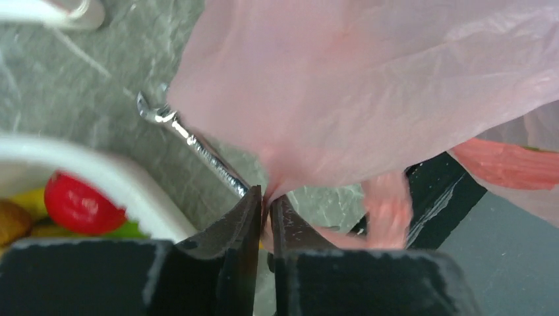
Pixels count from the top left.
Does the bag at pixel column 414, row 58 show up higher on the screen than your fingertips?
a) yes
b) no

a)

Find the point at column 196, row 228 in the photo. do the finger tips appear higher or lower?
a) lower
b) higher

b)

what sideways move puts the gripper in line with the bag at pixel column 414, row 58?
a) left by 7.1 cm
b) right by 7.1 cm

b)

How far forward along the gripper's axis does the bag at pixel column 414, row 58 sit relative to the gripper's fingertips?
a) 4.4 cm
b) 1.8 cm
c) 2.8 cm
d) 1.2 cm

a)

